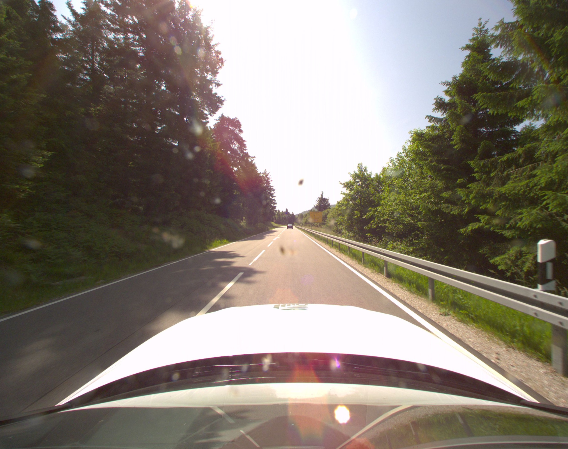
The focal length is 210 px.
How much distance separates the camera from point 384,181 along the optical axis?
1861cm

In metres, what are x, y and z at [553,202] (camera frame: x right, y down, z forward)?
(6.61, -0.51, 5.30)

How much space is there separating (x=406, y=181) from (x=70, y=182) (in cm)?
2166

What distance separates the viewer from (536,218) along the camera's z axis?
5673mm

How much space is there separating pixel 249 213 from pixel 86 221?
33378mm

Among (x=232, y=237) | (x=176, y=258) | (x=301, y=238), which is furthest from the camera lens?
(x=232, y=237)

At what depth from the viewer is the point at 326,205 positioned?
2911 inches

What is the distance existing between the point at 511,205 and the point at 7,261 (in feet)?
51.5

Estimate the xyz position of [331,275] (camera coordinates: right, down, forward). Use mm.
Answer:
(1271, 1504, 6256)

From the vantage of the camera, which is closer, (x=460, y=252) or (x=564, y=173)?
(x=564, y=173)

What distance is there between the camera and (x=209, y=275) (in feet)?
21.1

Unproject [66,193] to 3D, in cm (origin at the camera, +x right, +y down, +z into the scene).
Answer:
(-978, -130, 936)

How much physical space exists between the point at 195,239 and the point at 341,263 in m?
13.2

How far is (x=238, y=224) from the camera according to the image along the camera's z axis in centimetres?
3669

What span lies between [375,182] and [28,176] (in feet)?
82.2

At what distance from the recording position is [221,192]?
35364 millimetres

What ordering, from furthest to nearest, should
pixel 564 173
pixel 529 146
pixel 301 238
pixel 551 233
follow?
pixel 301 238 > pixel 529 146 > pixel 551 233 > pixel 564 173

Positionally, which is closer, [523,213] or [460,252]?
[523,213]

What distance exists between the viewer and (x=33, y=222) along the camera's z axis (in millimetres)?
7973

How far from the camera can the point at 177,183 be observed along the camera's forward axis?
17482mm

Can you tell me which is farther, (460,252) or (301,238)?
(301,238)

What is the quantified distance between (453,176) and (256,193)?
37.2 m

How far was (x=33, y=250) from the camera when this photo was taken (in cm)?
725
